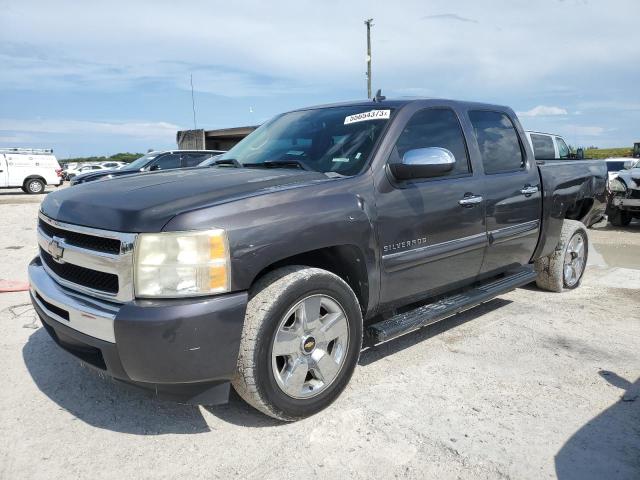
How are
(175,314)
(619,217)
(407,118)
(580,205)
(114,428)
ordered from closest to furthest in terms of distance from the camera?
1. (175,314)
2. (114,428)
3. (407,118)
4. (580,205)
5. (619,217)

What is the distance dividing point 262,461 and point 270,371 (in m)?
0.41

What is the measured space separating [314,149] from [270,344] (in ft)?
4.83

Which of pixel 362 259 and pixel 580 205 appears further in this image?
pixel 580 205

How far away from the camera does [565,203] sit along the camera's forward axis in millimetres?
4934

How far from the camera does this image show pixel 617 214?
449 inches

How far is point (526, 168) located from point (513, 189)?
0.42m

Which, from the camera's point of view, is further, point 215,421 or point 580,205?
point 580,205

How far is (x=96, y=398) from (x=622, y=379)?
325cm

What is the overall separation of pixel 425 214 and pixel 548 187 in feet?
6.40

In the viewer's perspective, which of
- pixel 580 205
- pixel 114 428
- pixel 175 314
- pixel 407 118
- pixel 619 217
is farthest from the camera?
pixel 619 217

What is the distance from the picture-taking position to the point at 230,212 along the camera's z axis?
2.37 m

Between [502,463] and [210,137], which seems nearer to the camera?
[502,463]

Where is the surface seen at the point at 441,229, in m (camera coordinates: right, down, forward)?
(0.81, -0.07, 3.41)

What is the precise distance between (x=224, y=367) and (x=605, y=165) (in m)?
5.26

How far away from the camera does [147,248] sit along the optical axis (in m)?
2.25

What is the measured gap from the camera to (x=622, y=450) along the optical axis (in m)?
2.47

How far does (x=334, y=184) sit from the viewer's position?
2.86 m

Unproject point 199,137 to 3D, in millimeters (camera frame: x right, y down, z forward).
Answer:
(-7053, -5999, 29891)

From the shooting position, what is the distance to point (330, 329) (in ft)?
9.14

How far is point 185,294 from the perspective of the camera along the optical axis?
89.1 inches

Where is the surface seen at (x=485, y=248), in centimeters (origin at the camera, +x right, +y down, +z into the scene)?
(126, 6, 388)

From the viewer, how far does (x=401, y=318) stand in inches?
129
